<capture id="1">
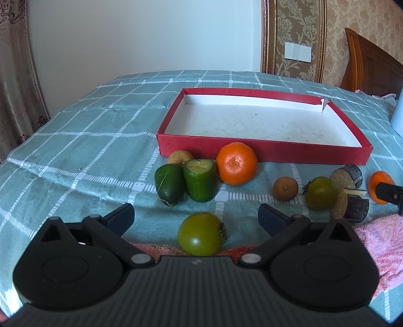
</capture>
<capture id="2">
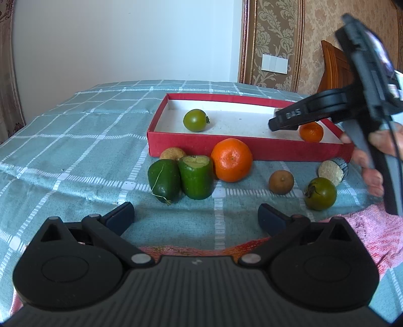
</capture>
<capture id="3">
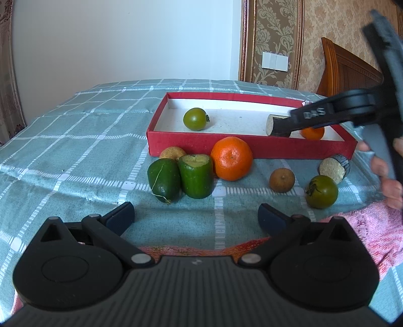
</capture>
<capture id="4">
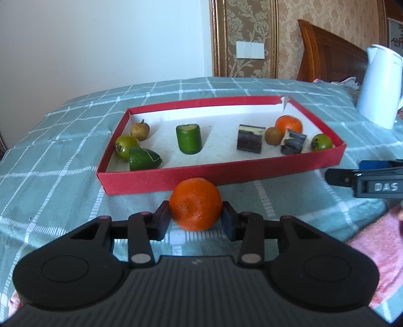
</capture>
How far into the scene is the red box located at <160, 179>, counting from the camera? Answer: 7.1 in
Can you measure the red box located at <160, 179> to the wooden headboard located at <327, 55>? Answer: 53.8 in
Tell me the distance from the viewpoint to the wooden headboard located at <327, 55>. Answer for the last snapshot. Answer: 35.1 in
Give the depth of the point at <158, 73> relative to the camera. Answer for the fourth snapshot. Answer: 32.0 in
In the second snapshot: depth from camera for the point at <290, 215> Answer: 6.0 in
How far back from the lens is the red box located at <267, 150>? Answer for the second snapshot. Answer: 8.5 in
